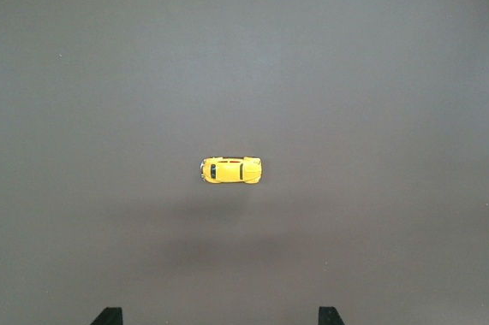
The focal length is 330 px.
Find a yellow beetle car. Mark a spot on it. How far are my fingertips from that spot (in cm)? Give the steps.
Where the fingertips would meet: at (221, 312), depth ≈ 16.4 cm
Yellow beetle car: at (216, 169), depth ≈ 58.5 cm
Forward = object depth - fingertip depth = 58.5 - 16.4 = 42.1 cm
Right of the fingertips ≈ -3.6 cm
Down from the fingertips ≈ -9.2 cm
Distance = sqrt(forward^2 + right^2 + down^2) = sqrt(42.1^2 + (-3.6)^2 + (-9.2)^2) = 43.2 cm
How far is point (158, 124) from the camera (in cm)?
59.7
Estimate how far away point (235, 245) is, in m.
0.647
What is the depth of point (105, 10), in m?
0.557
